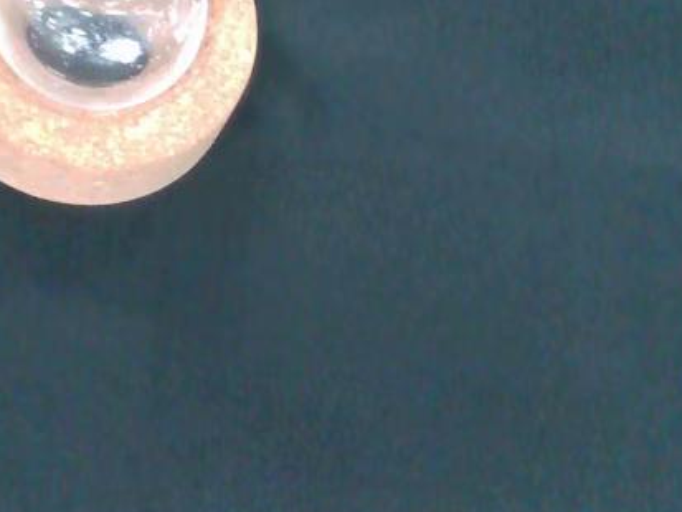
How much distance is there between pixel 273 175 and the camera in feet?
0.88

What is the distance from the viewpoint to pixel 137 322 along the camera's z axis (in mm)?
247

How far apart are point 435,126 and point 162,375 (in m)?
0.10

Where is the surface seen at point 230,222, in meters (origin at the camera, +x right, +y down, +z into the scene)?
(-0.029, -0.009, 0.261)

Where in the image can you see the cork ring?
(81, 128)

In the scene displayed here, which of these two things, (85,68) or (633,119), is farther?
(633,119)

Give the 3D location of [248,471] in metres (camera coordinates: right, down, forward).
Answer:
(-0.023, 0.053, 0.248)

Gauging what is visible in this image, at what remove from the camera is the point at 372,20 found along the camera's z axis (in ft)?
0.95

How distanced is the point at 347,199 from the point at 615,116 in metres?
0.09

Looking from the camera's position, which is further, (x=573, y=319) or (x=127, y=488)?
(x=573, y=319)

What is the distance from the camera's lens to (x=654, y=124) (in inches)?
12.33

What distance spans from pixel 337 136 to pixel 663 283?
0.11 meters

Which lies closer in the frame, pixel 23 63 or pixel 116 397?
pixel 23 63

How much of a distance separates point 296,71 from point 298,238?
4.8 cm

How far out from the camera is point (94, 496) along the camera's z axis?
23.5cm

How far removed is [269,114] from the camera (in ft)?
0.89

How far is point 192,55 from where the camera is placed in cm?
23.2

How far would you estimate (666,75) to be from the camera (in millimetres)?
319
